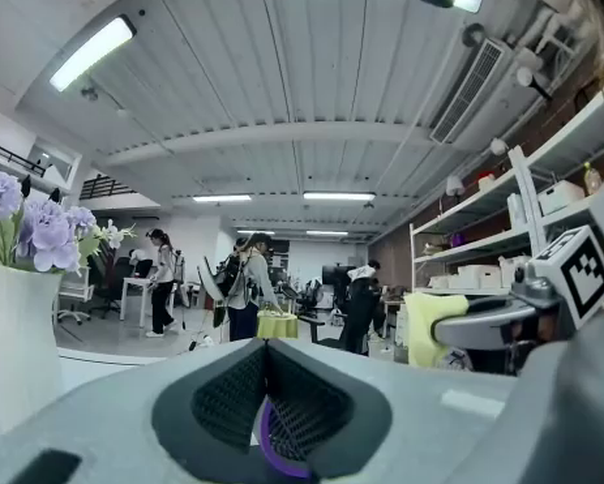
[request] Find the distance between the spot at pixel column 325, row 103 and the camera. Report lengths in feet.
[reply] 6.3 feet.
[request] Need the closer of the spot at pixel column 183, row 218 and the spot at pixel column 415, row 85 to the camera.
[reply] The spot at pixel column 415, row 85.
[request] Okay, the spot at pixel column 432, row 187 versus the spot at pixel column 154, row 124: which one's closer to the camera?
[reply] The spot at pixel column 154, row 124.
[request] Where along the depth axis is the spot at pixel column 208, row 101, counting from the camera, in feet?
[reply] 5.8 feet.
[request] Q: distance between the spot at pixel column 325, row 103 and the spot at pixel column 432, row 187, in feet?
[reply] 9.3 feet.
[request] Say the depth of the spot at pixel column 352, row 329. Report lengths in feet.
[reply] 5.2 feet.
